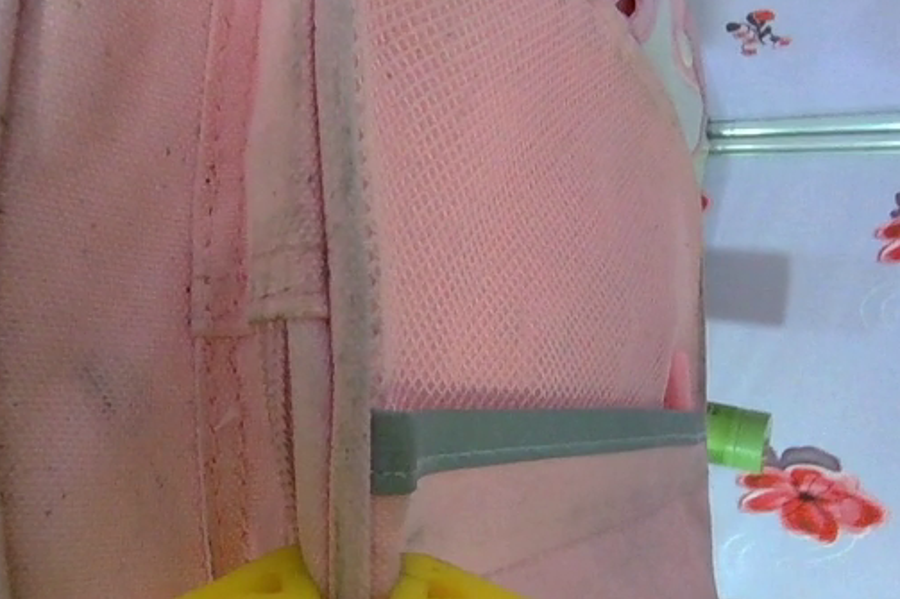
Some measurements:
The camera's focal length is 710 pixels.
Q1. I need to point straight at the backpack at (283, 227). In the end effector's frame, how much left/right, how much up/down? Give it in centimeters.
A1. Left 0.9 cm, then up 4.2 cm

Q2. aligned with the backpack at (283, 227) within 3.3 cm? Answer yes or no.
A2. No

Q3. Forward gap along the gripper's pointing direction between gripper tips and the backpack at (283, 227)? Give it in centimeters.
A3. About 0.9 cm

